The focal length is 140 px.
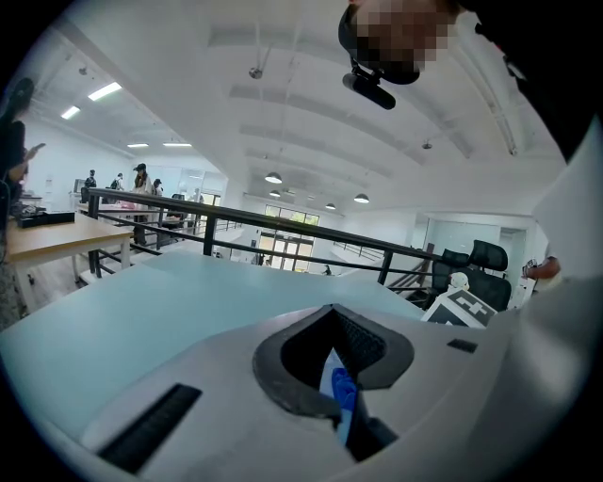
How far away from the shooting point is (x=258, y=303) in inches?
15.67

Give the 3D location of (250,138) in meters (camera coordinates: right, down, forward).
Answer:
(-1.702, -3.335, 4.126)

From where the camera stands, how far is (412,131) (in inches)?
92.01

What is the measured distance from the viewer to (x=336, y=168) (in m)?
5.096

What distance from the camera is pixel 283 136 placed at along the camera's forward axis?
3.953 meters

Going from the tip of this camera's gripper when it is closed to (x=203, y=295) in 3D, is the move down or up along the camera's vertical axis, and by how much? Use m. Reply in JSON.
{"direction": "down", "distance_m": 0.125}

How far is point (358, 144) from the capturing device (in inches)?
140.64

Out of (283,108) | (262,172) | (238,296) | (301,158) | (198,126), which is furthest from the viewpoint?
(262,172)

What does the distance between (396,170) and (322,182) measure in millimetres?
3097

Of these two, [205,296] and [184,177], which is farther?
[184,177]

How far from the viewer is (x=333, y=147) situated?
4.041m

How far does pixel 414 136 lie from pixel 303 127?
2956 mm

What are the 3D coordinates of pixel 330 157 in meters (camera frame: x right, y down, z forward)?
(1.079, -2.753, 4.523)

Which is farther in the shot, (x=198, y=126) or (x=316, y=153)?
(x=316, y=153)

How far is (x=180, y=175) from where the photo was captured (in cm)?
404.9

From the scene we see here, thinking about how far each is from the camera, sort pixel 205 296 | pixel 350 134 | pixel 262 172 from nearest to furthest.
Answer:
pixel 205 296 → pixel 350 134 → pixel 262 172

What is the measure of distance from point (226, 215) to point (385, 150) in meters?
4.609

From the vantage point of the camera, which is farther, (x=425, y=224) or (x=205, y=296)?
(x=425, y=224)

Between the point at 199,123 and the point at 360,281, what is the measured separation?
146.61 inches

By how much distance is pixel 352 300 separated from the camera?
0.535 meters

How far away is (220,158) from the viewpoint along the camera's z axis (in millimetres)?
3528

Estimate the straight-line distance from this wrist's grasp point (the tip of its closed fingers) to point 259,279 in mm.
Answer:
519

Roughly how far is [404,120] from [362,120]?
0.995 meters

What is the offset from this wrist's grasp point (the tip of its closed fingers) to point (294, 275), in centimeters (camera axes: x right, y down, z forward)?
(-3.5, 15.5, 60.4)

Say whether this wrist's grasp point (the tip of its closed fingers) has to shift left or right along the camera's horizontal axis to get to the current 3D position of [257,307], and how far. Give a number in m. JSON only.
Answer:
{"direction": "left", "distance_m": 0.132}

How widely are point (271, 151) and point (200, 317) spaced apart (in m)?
5.693

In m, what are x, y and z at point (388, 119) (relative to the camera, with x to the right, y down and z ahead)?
(2.021, -2.652, 2.314)
